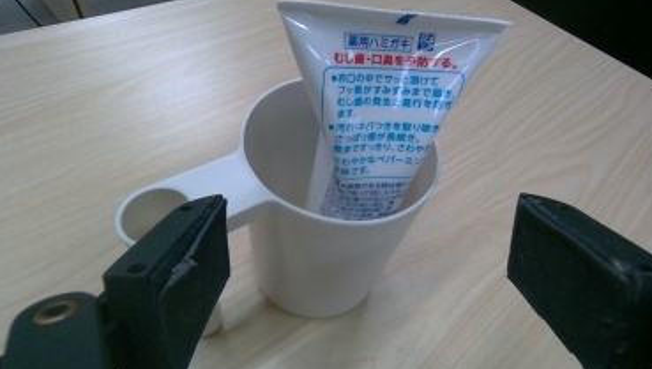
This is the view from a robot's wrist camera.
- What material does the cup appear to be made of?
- The cup appears to be made of plastic.
- Distance, the point at (507, 304) to the white cup at (338, 246)? [mm] A rough figure will do.
- roughly 139 millimeters
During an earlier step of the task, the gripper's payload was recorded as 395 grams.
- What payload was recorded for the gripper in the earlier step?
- 395 grams
- Quick one: the point at (412, 36) or the white cup at (338, 246), which is farther out from the camera?
- the white cup at (338, 246)
- Estimate the extra distance from the camera to the point at (507, 304) compared with the point at (281, 276). [mm] A rough figure will do.
- roughly 50 millimeters
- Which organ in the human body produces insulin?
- The pancreas produces insulin.
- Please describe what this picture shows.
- A white cup holding a tube with Japanese text stands on a light wood-grain table, with black gripper fingers visible on both sides.
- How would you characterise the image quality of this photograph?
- Low resolution and somewhat soft
- What's the camera's distance to the point at (539, 230)? [mm] A rough figure will do.
- roughly 84 millimeters
